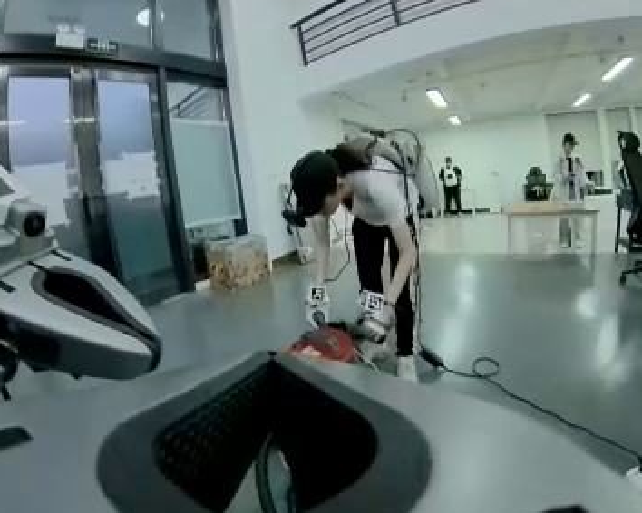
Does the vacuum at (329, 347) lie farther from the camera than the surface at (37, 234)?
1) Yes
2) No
1) Yes
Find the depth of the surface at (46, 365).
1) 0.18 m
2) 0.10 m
2) 0.10 m
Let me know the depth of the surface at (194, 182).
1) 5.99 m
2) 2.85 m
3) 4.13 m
2) 2.85 m
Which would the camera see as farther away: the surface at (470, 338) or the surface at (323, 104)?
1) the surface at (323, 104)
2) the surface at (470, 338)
1) the surface at (323, 104)
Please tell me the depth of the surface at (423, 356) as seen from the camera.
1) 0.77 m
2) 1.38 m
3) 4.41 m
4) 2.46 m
2) 1.38 m
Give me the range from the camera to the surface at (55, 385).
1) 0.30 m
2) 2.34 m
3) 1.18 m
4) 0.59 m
3) 1.18 m
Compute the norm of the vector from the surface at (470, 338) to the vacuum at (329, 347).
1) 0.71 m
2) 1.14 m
2) 1.14 m
